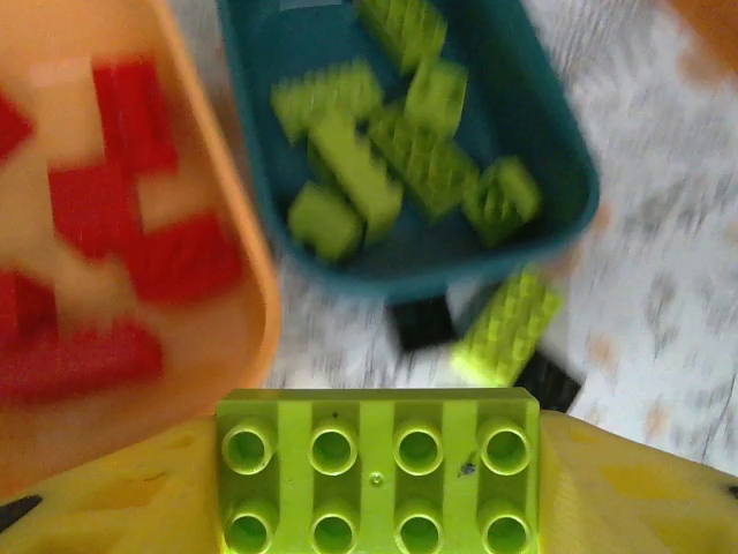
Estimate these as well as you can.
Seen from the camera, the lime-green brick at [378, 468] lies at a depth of 8.3 centimetres.
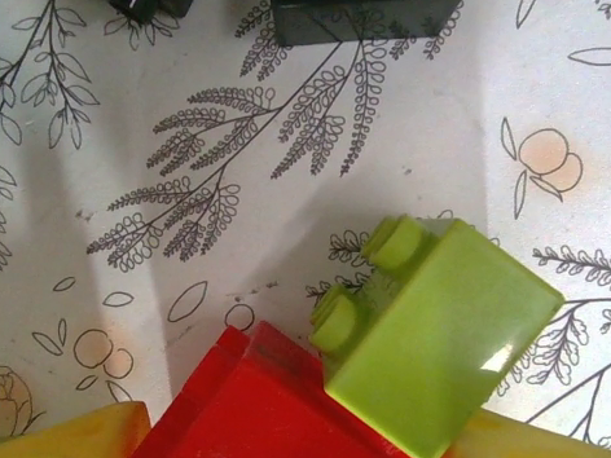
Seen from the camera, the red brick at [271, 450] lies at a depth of 7.1 centimetres.
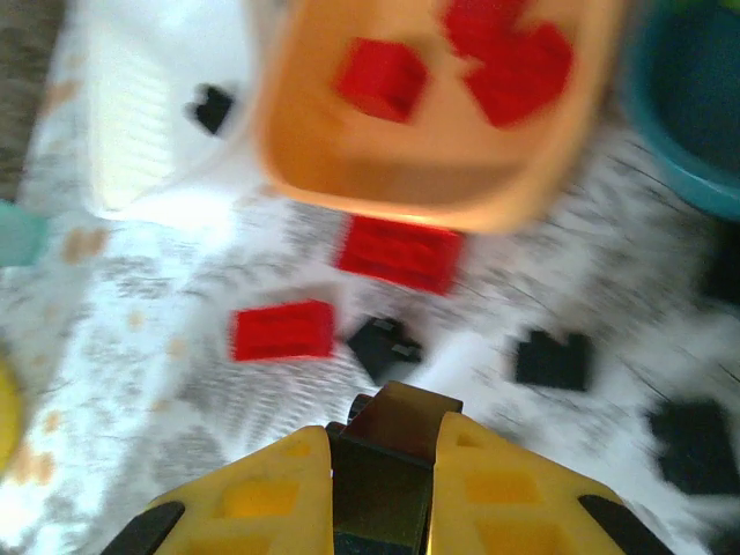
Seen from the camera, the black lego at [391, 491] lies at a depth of 7.8 centimetres.
